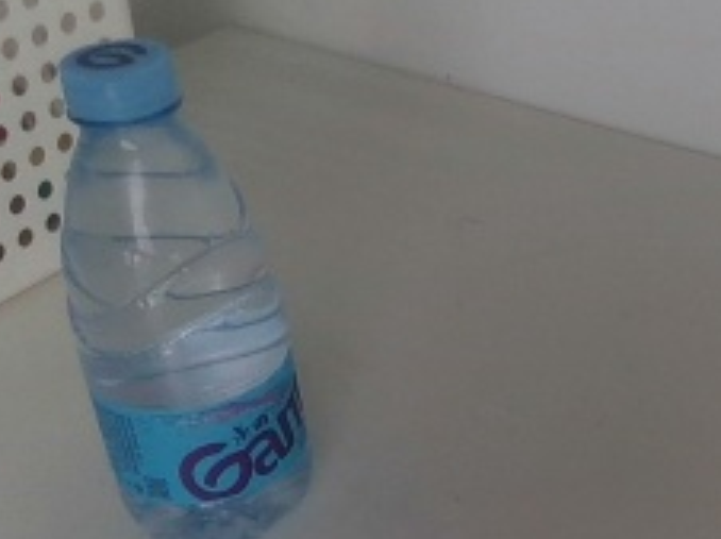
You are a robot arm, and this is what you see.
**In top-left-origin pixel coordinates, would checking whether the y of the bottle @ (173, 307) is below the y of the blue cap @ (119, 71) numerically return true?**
no

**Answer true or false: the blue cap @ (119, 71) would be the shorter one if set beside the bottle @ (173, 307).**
true

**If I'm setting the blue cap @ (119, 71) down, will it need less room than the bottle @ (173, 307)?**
yes

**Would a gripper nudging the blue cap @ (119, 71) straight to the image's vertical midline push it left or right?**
right

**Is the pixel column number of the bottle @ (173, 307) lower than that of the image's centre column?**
yes

